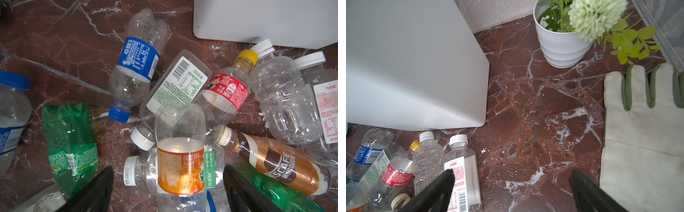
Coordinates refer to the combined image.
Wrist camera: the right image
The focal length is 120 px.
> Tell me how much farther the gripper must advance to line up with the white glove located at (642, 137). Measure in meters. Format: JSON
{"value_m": 0.096}
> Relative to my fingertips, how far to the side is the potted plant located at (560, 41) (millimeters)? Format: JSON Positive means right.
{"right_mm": 90}
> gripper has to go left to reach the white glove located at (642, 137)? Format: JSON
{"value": false}
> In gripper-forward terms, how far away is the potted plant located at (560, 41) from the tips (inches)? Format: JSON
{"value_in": 6.8}
